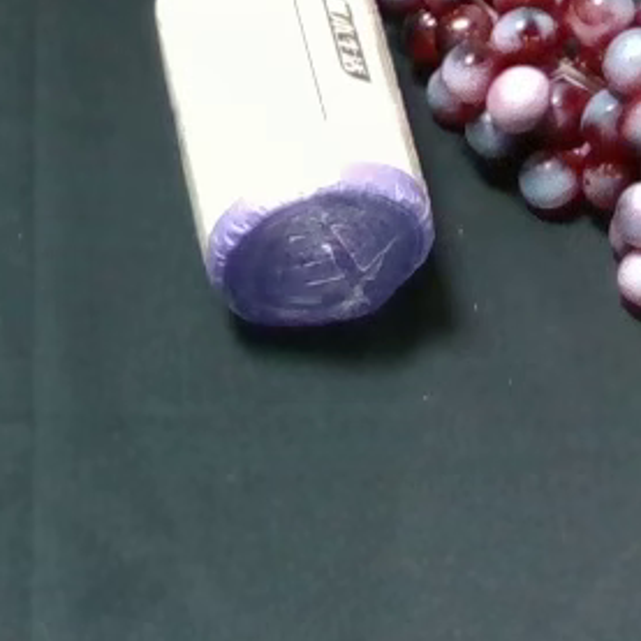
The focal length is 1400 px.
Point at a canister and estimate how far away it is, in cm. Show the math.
Position in the image: (285, 102)
Endpoints: (177, 133), (399, 86)
Size in the image = √((399 − 177)² + (133 − 86)²) = 227 px
Actual size ≈ 6.4 cm
Depth = focal length × actual size / size in the image = 1400 × 6.4 / 227 = 39.5 cm
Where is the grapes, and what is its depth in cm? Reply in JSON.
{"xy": [628, 102], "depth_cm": 40.3}
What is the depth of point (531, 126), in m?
0.420
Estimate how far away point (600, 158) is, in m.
0.419
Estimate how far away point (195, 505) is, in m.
0.390
